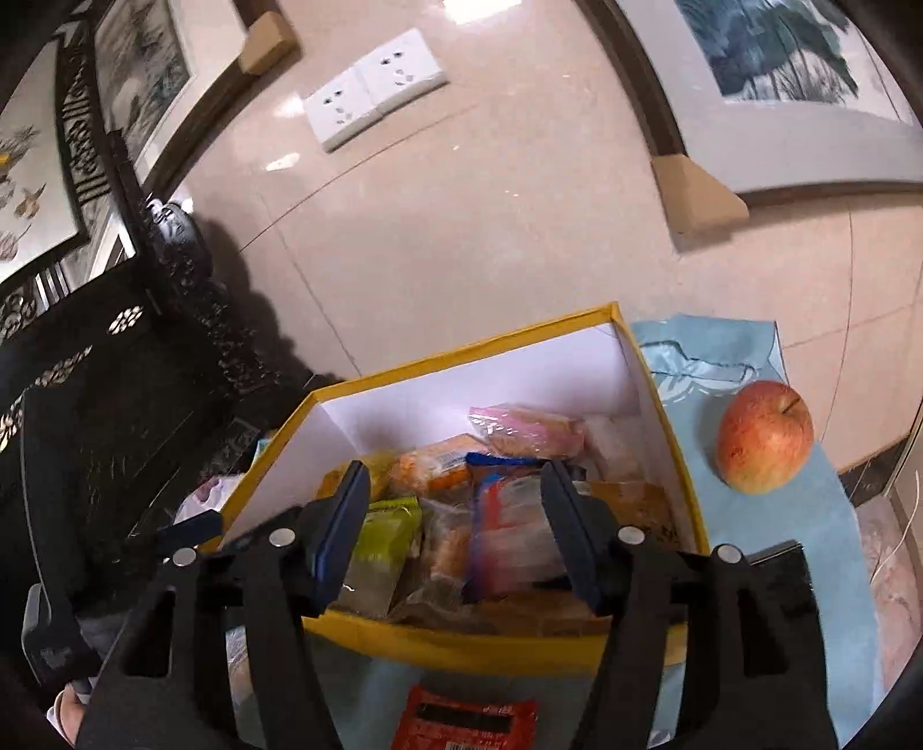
Moving the pink-wrapped packet at <531, 430> over to the yellow-rimmed white box at <674, 458> requires a horizontal shift in the frame to the right.
The photo shows the pink-wrapped packet at <531, 430>, relative to the green packet at <384, 540>, on the right.
toward the pink-wrapped packet at <531, 430>, the camera-relative depth direction for the yellow-rimmed white box at <674, 458>: farther
the depth move for the yellow-rimmed white box at <674, 458> to reach the green packet at <384, 540>, relative to the camera, is farther
